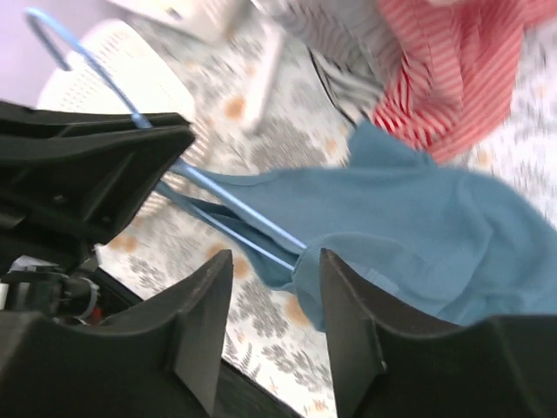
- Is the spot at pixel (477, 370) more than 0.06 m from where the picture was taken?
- No
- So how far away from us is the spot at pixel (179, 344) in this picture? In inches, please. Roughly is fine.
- 3 in
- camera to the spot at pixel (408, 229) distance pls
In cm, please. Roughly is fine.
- 38 cm
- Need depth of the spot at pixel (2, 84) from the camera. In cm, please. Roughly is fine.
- 61 cm
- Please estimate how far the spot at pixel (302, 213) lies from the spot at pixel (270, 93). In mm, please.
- 215 mm
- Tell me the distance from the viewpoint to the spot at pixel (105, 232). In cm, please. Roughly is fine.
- 20 cm
